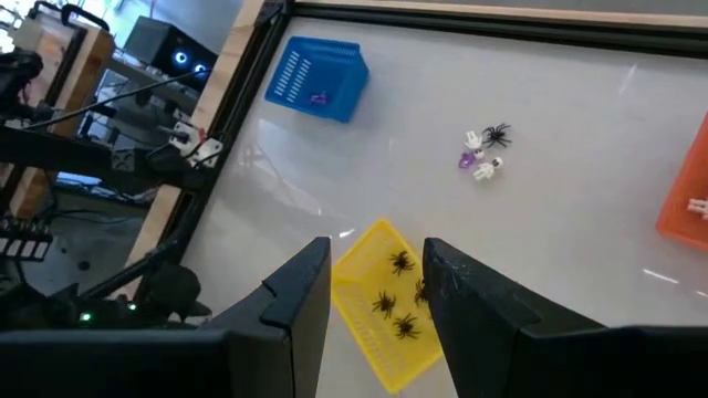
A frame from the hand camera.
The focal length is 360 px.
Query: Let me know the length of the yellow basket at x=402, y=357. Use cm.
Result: around 15.1 centimetres
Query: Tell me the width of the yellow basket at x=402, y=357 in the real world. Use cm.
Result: around 9.0 centimetres
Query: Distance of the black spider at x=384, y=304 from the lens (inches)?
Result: around 17.4 inches
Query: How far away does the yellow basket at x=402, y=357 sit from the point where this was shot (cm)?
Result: around 41.3 centimetres
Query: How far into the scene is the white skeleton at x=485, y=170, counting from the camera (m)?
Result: around 0.406 metres
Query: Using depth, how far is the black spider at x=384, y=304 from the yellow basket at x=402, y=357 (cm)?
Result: around 6.3 centimetres
